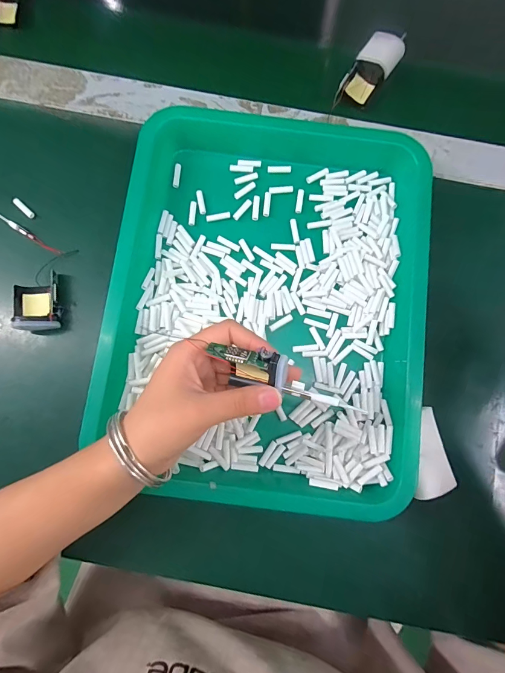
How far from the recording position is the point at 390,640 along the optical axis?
0.976 ft

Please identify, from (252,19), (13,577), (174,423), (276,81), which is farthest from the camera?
(252,19)

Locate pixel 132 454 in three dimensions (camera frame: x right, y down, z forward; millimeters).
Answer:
(-71, 70, 204)

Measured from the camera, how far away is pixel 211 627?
25.4 centimetres

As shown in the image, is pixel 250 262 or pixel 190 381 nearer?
pixel 190 381

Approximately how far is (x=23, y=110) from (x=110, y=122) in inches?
3.46

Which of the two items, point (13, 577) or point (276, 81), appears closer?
point (13, 577)

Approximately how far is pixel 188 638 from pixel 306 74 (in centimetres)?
87.0

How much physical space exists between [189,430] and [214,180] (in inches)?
9.44

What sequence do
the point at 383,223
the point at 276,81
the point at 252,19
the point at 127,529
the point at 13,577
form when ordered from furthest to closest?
the point at 252,19 > the point at 276,81 > the point at 383,223 > the point at 127,529 > the point at 13,577

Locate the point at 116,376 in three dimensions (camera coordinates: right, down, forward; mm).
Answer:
(-110, 32, 278)

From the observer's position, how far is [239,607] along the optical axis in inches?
12.83

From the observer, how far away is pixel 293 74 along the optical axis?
0.683 meters

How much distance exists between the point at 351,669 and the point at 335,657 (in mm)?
15

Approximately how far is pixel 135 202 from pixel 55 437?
0.212 m

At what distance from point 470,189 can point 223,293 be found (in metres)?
0.265

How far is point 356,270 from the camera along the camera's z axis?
310mm

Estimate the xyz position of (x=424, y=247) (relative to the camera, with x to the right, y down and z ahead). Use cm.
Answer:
(14.7, -7.5, 29.3)

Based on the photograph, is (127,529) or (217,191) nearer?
(127,529)

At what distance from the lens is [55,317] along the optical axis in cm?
29.5

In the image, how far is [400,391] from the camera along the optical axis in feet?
0.927

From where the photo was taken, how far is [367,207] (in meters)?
0.325

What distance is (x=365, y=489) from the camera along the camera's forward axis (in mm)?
274
